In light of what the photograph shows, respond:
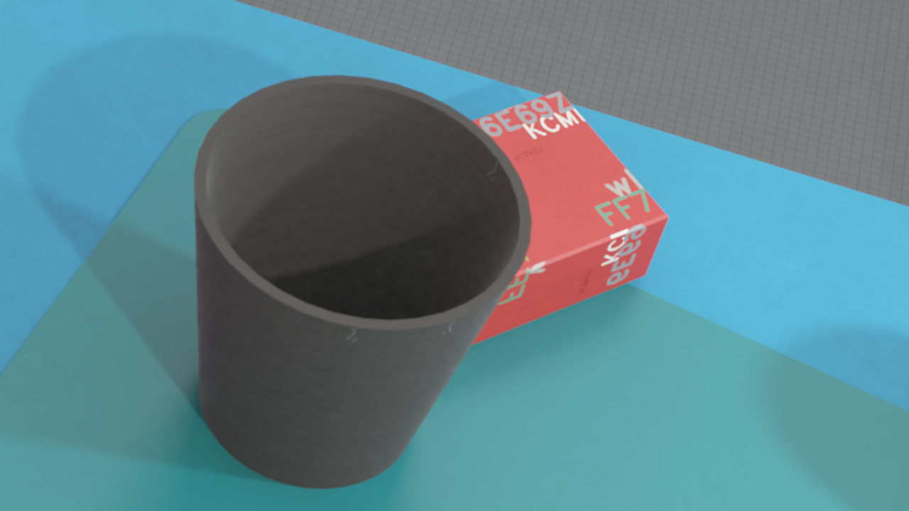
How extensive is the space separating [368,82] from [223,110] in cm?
10.5

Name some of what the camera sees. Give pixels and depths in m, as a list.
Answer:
- cup (349, 243): 0.676 m

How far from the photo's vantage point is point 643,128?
775 millimetres

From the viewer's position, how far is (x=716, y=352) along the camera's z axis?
28.35 inches

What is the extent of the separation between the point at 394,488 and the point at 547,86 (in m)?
1.266

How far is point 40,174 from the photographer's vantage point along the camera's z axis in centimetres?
71.1

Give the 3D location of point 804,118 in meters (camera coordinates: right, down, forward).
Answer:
(0.266, -0.104, 1.951)

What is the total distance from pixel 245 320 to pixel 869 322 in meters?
0.215

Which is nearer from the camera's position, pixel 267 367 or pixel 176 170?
pixel 267 367

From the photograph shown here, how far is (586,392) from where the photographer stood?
70.0cm

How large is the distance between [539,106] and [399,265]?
8.2cm

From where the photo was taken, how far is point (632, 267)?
28.50 inches

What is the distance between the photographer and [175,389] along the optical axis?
670mm

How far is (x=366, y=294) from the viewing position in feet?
2.246

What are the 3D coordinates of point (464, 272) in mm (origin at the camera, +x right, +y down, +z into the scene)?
(2, 4, 655)

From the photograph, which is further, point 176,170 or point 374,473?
point 176,170

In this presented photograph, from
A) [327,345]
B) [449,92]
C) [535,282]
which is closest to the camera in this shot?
[327,345]

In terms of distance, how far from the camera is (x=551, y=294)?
2.320 ft
